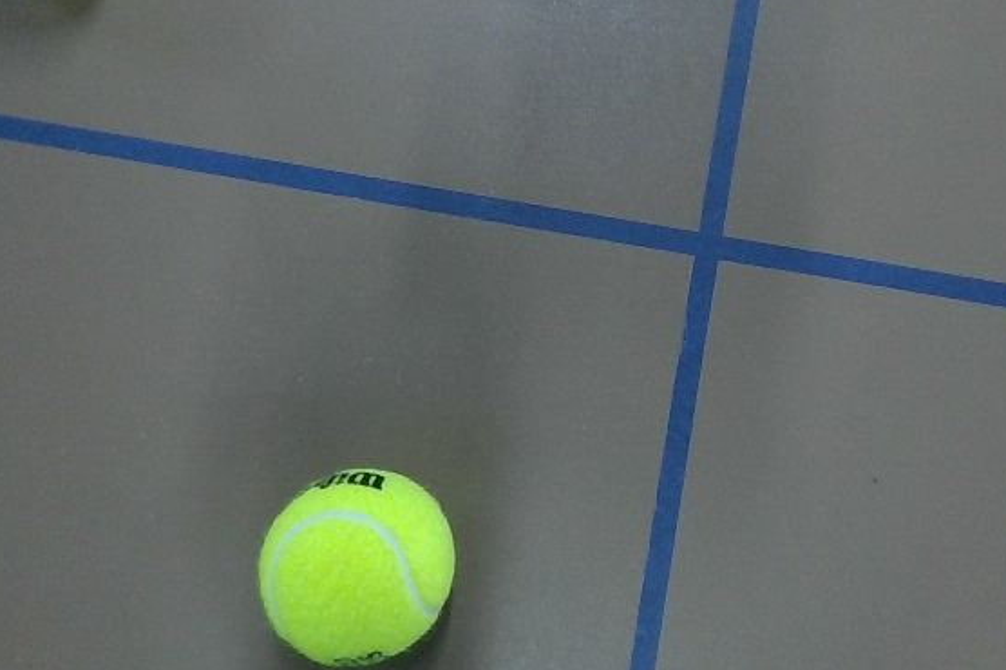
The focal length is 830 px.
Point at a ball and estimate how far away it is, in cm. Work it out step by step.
Location: (355, 564)
Edge pixels: (357, 469), (357, 665)
Span in the image = 665 - 469 = 196 px
True span ~ 6.5 cm
Depth = focal length * true span / span in the image = 830 * 6.5 / 196 = 27.5 cm
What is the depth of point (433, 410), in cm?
34.6
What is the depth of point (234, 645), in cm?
33.9
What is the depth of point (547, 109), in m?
0.357
